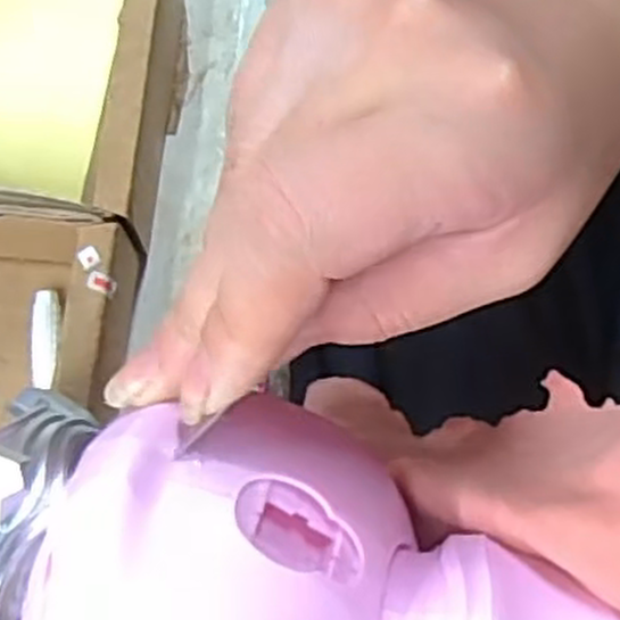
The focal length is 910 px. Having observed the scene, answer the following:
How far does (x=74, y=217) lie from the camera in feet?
0.873

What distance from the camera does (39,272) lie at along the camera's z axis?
313 mm

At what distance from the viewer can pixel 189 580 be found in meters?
0.164

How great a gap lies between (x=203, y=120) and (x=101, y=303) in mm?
99

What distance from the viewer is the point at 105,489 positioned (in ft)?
0.555

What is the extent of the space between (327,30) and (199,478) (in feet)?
0.283

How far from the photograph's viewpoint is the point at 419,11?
5.94 inches

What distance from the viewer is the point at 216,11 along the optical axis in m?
0.339

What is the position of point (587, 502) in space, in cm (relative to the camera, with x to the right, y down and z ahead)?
(5.5, 3.7, 19.2)

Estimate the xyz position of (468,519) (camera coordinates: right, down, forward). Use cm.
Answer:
(3.3, 4.3, 20.5)

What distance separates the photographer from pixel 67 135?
32.5cm

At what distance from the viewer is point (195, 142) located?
329mm

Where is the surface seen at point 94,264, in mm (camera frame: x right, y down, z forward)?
(-63, -14, 264)

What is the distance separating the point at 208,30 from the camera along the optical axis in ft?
1.109
